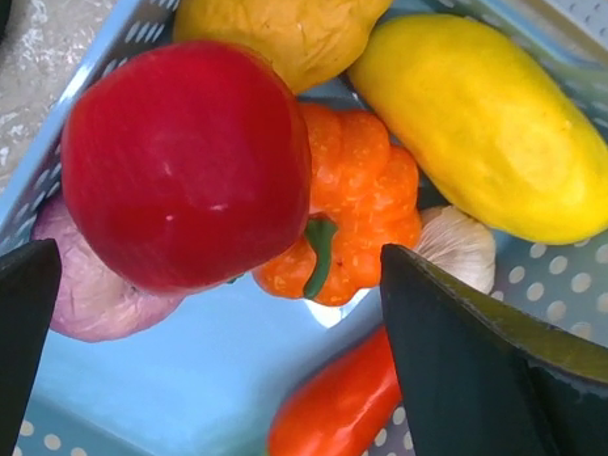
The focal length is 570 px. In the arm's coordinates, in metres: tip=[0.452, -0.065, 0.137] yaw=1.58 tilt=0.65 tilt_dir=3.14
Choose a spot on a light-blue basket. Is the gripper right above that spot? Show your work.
Light-blue basket: pixel (151, 401)
Spot straight below the gripper: (218, 249)
Error right in the image ≈ -0.039 m
Error up in the image ≈ -0.129 m
Image right, in the arm's axes = (cos(yaw), sin(yaw)) = (cos(1.58), sin(1.58)) = (-0.009, 1.000)
Image up, in the arm's axes = (-sin(yaw), cos(yaw)) = (-1.000, -0.009)
Move = error right × image right + error up × image up = -0.039 × (-0.009, 1.000) + (-0.129) × (-1.000, -0.009) = (0.129, -0.038) m
Goal = tip + move = (0.452, -0.065) + (0.129, -0.038) = (0.581, -0.103) m
Length of the move = √(0.129² + (-0.038)²) = 0.134 m
Lined up (within 0.02 m)? 0.134 ≥ 0.02, so no
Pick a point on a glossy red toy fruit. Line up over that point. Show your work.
Glossy red toy fruit: pixel (186, 159)
Spot straight below the gripper: (218, 249)
Error right in the image ≈ -0.008 m
Error up in the image ≈ 0.025 m
Image right, in the arm's axes = (cos(yaw), sin(yaw)) = (cos(1.58), sin(1.58)) = (-0.009, 1.000)
Image up, in the arm's axes = (-sin(yaw), cos(yaw)) = (-1.000, -0.009)
Move = error right × image right + error up × image up = -0.008 × (-0.009, 1.000) + 0.025 × (-1.000, -0.009) = (-0.025, -0.008) m
Goal = tip + move = (0.452, -0.065) + (-0.025, -0.008) = (0.427, -0.073) m
Length of the move = √((-0.025)² + (-0.008)²) = 0.026 m
Already lined up (within 0.02 m)? 0.026 ≥ 0.02, so no
